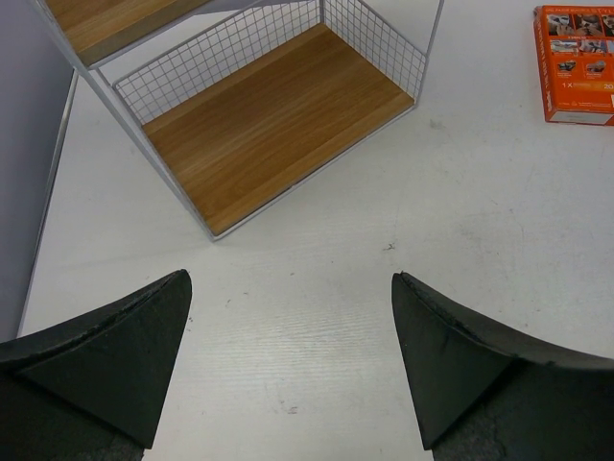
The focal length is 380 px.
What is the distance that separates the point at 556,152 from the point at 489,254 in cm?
15.5

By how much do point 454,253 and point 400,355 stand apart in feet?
0.394

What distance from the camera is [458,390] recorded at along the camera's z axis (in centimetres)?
8.6

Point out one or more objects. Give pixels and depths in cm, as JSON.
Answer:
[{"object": "bare bottom board", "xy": [278, 115], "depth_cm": 46.5}]

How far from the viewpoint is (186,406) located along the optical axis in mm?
353

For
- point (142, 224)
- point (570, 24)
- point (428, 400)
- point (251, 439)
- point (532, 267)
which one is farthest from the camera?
point (570, 24)

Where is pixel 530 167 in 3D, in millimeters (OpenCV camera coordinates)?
(254, -76, 422)

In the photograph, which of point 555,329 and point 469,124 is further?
point 469,124

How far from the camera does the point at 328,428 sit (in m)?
0.336

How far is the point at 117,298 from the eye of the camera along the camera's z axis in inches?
15.84

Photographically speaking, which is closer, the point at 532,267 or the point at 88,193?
the point at 532,267

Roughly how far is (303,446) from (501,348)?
308 millimetres

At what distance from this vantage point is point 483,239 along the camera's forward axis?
393 mm

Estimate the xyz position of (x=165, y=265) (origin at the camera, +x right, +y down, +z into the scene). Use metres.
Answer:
(-0.153, 0.034, 0.413)

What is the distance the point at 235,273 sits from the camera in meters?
0.402

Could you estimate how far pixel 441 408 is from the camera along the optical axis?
9.6cm

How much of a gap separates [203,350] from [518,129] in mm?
433

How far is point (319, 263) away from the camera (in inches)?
15.70
